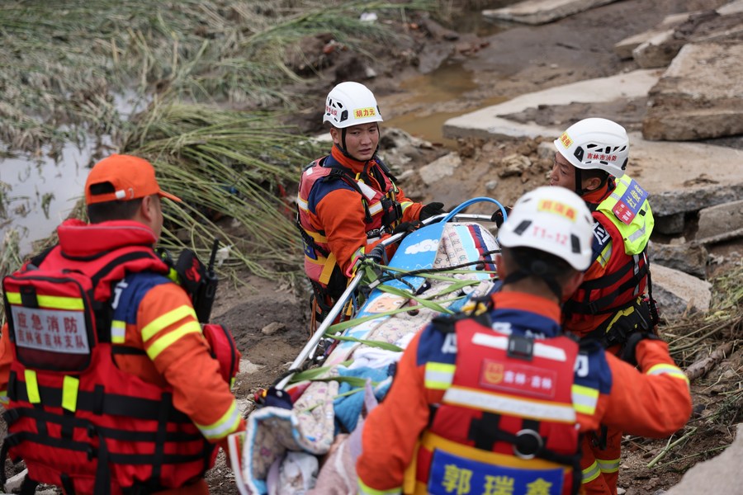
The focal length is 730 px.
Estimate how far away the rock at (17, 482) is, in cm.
368.0
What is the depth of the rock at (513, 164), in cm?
670.7
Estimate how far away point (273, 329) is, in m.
5.340
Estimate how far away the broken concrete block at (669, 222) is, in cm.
584.4
